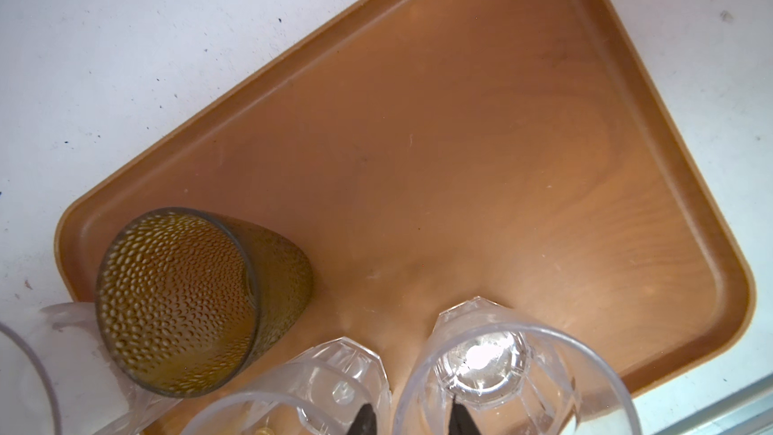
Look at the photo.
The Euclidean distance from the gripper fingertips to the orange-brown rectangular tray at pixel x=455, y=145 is 15.0cm.
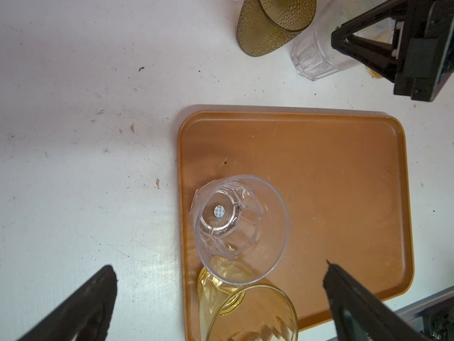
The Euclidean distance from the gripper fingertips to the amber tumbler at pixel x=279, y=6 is 23.7cm.
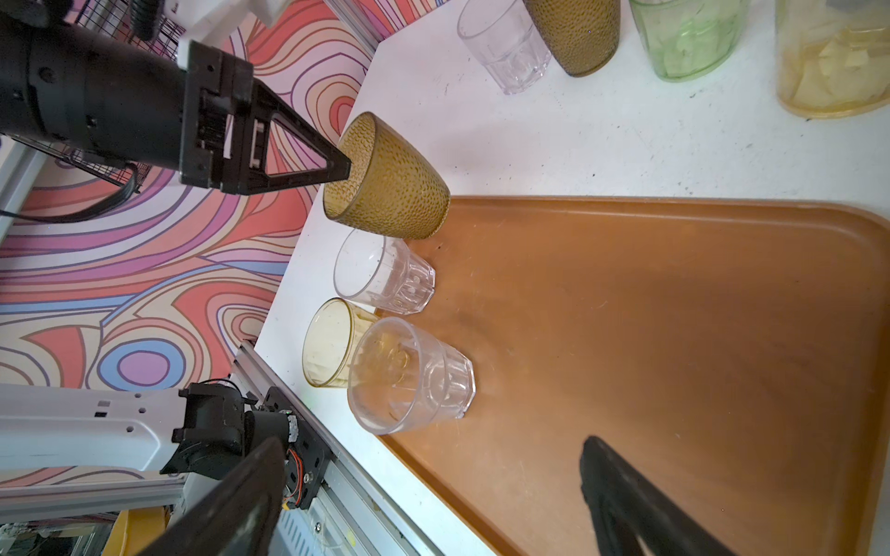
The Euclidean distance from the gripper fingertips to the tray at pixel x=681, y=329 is 20.5cm.
